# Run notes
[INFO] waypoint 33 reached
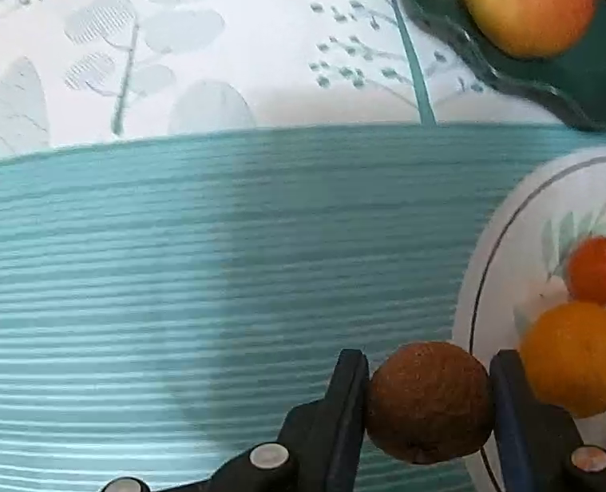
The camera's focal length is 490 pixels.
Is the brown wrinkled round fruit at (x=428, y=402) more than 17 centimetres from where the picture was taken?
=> No.
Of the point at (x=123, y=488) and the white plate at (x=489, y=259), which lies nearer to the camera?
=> The point at (x=123, y=488).
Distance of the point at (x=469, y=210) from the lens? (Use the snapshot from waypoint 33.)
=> 17.8 centimetres.
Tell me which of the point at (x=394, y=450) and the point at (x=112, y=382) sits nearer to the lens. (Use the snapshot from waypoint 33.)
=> The point at (x=394, y=450).
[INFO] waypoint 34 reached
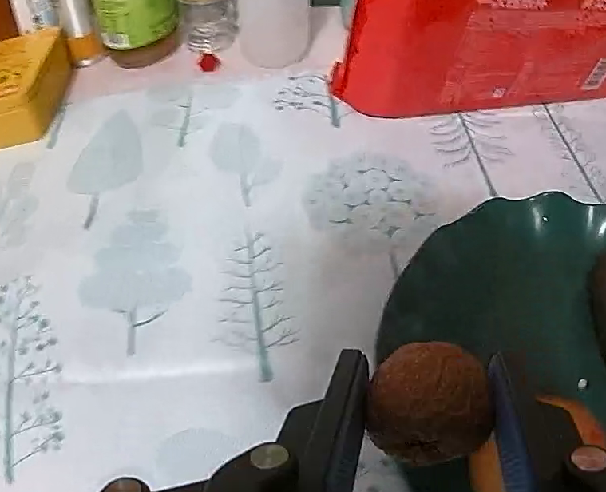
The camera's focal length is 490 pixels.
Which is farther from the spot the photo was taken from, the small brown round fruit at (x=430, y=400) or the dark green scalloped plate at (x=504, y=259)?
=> The dark green scalloped plate.
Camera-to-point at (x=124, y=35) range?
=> 37.8 centimetres.
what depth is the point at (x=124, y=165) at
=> 34.3 centimetres.
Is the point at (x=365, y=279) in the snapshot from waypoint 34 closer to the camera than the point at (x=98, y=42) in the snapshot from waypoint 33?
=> No.
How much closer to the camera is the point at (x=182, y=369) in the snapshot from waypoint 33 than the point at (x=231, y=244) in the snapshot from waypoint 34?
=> 14.2 centimetres.
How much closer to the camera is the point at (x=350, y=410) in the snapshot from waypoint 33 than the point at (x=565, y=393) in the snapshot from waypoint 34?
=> 13.4 centimetres.
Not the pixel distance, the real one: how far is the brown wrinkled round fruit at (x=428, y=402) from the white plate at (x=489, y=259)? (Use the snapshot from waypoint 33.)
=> 8.8 centimetres.
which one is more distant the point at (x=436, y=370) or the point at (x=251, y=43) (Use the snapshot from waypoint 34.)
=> The point at (x=251, y=43).
